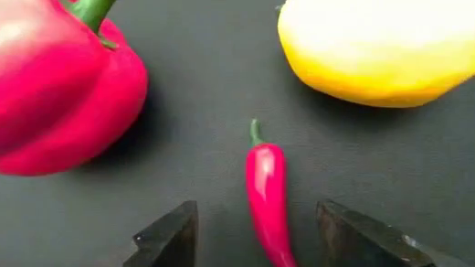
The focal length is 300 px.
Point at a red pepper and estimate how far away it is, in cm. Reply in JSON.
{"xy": [265, 159], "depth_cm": 11.4}
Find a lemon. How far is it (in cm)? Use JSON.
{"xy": [383, 50], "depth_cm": 8.7}
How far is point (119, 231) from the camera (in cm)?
13.7
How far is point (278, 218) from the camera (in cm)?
11.4
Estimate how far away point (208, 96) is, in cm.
13.8
